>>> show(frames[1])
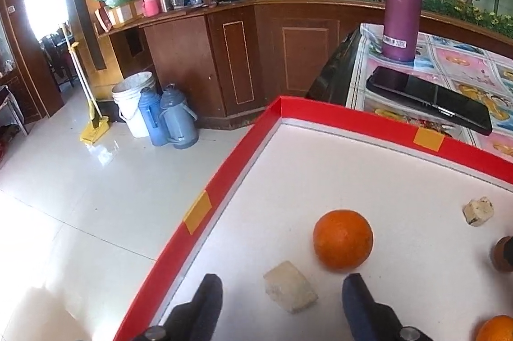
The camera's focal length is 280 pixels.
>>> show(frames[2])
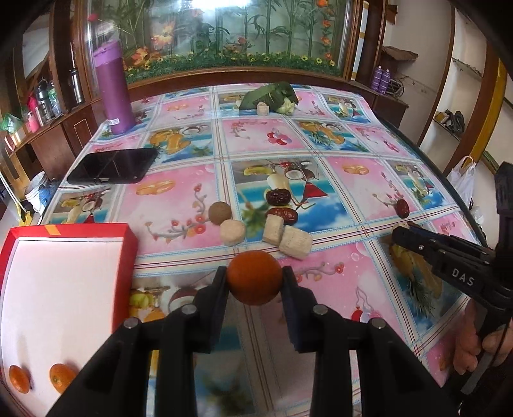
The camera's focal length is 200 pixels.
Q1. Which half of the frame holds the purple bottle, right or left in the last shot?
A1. left

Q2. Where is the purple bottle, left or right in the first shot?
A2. right

